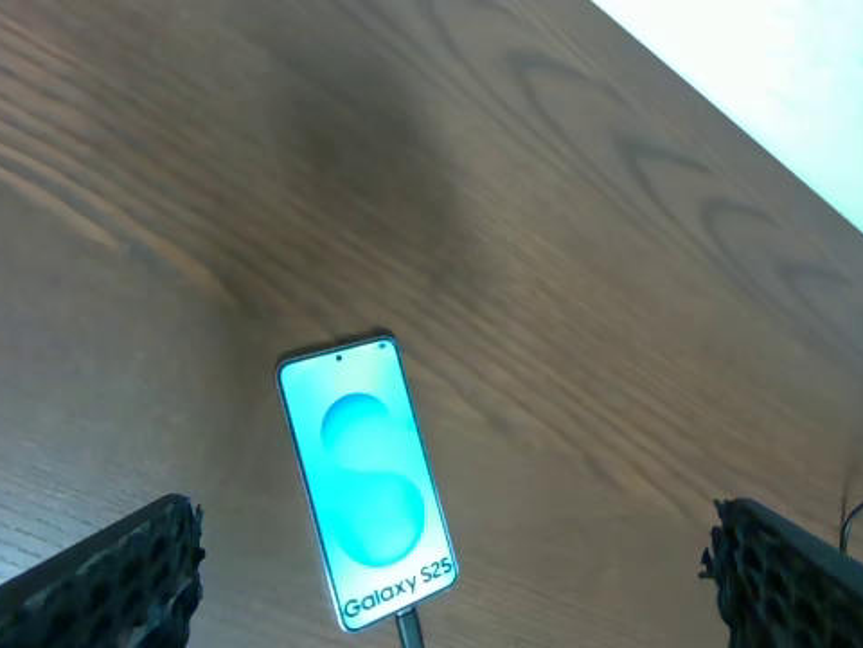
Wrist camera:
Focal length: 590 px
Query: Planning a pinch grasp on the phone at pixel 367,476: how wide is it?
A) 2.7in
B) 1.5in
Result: A
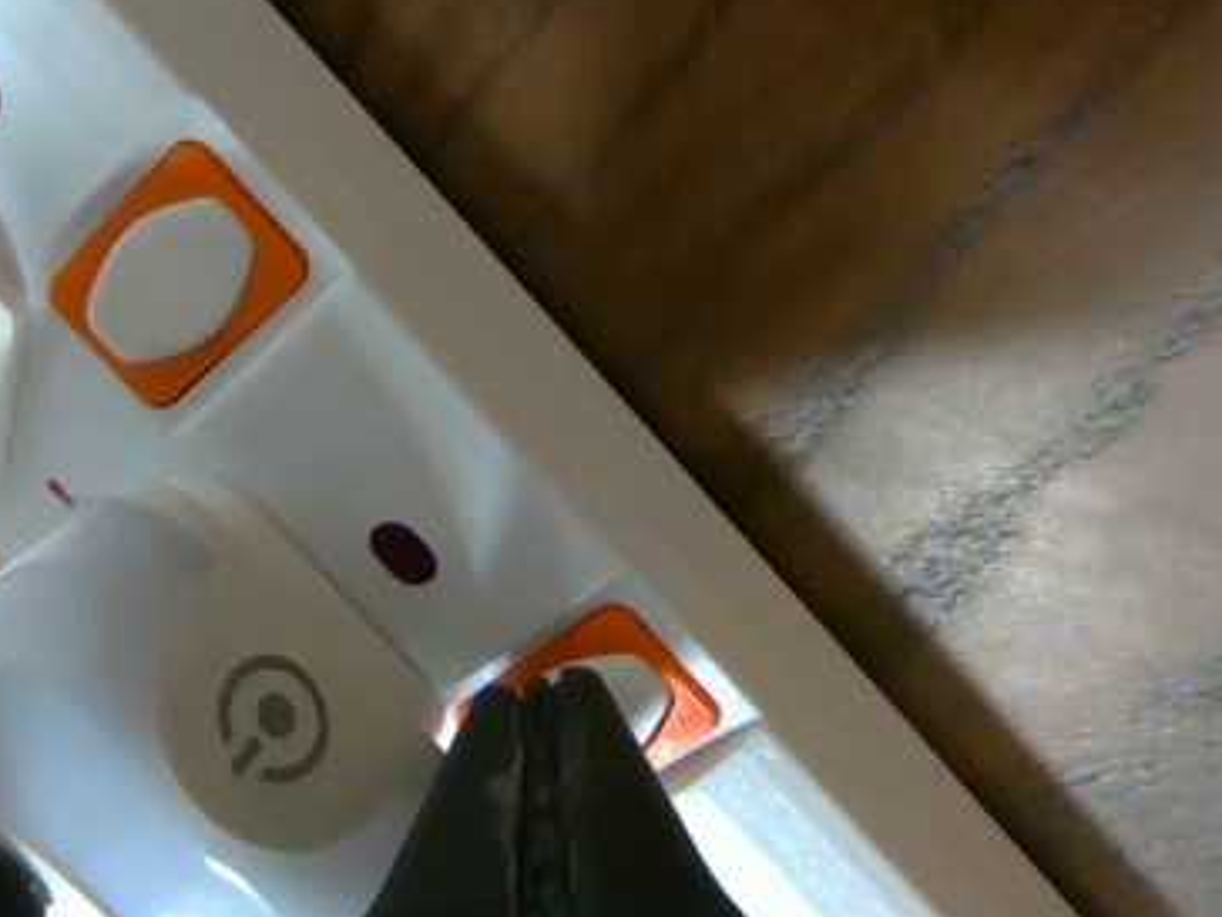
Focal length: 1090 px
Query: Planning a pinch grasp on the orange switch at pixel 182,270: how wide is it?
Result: 0.6in.
